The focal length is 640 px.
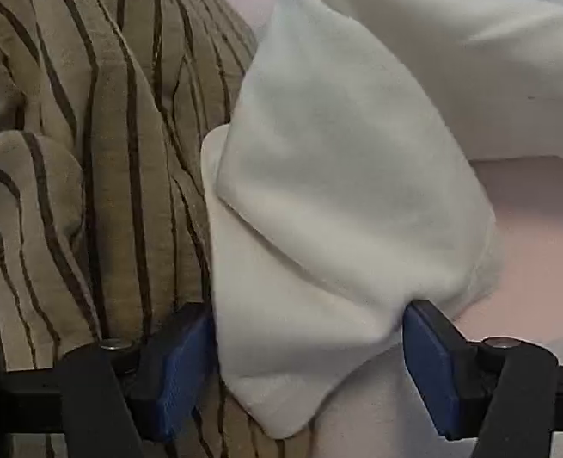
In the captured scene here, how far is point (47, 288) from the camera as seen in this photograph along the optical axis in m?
0.14

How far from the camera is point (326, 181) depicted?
0.16 meters

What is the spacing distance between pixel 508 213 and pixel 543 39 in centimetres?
7.0

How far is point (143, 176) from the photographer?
0.515 ft

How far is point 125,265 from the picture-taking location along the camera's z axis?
0.16 metres

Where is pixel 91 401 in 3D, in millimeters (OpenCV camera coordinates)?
(-27, 25, 87)

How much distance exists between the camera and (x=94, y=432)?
7.9 centimetres

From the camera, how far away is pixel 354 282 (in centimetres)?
16.1

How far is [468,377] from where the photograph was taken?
0.10 m

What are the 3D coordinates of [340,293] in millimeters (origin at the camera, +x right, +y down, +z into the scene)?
(15, 16, 162)

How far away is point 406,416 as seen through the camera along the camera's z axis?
19.7 cm

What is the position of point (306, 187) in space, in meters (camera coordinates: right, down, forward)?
(0.006, -0.011, 0.165)

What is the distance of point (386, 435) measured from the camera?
0.644ft
